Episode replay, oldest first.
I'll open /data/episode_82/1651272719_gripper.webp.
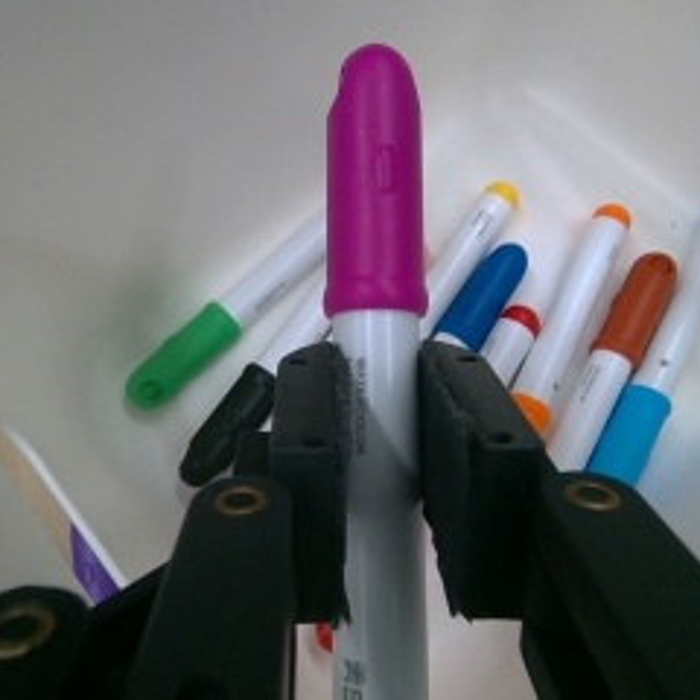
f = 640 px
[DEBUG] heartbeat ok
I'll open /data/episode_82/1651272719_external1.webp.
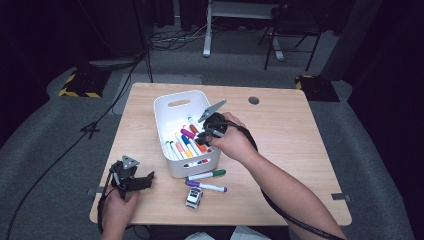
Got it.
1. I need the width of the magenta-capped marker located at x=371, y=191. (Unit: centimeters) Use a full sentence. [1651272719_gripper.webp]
The width of the magenta-capped marker located at x=371, y=191 is 1.6 cm.
